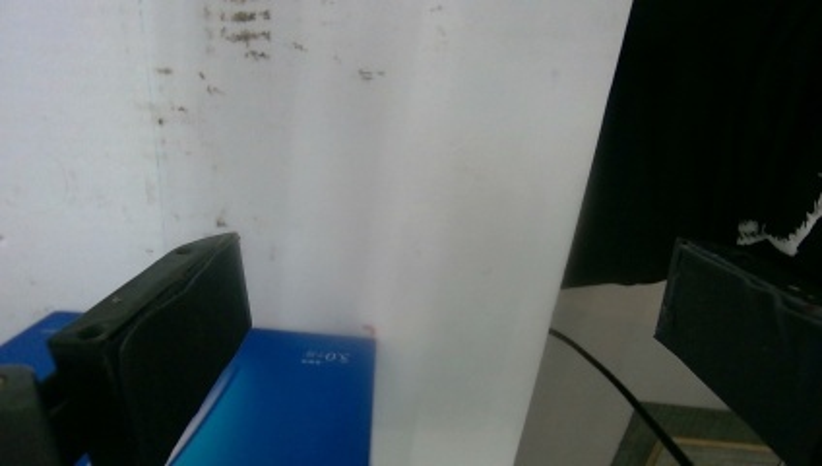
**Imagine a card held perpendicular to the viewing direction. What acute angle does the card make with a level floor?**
20 degrees.

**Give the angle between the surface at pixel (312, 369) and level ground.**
89 degrees.

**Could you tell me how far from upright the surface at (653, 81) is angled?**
67 degrees.

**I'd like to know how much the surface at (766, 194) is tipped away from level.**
60 degrees.

